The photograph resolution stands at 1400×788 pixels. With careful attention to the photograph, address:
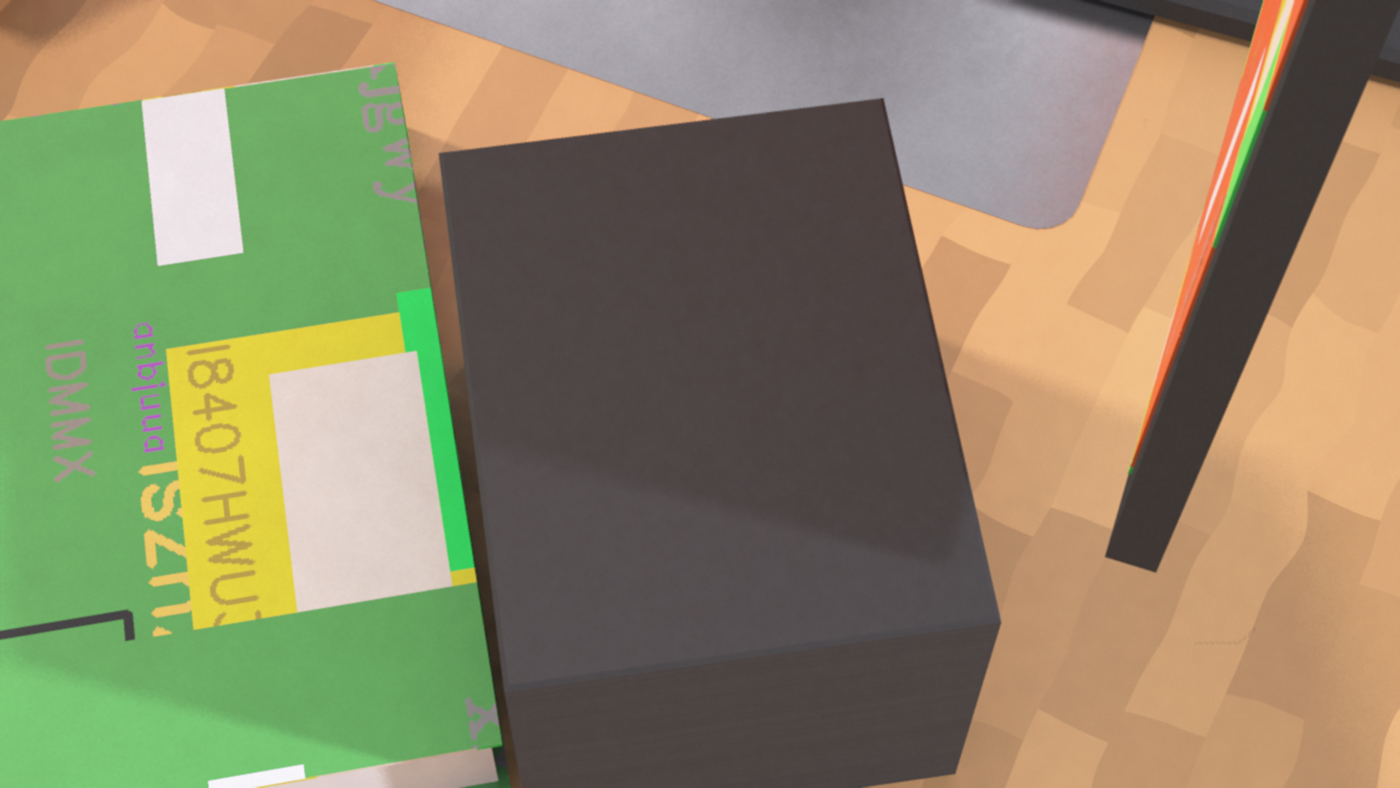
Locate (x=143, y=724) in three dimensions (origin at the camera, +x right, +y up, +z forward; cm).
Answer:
(-9.7, -5.8, 42.7)

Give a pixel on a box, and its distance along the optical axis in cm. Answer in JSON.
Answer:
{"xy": [717, 457], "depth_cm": 39.5}

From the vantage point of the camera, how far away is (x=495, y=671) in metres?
0.458

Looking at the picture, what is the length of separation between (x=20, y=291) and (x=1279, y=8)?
254mm

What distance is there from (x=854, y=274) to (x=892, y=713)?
74mm

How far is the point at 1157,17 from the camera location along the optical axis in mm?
528

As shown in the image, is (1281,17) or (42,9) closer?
(1281,17)

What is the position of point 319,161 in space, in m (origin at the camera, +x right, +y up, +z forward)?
(-0.075, 0.046, 0.481)

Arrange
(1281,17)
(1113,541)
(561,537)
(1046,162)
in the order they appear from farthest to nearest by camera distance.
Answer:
(1046,162), (561,537), (1113,541), (1281,17)

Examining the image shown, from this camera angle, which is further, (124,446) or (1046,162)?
(1046,162)

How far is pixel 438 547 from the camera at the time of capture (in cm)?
44.3

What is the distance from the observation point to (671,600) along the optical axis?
38.4 centimetres

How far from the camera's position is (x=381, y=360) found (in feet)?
1.512

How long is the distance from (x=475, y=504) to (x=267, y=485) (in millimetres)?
44

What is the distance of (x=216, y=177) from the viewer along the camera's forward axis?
1.573 ft

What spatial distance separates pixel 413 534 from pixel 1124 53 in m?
0.191

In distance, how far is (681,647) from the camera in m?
0.380

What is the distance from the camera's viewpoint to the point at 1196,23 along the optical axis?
52.3 centimetres
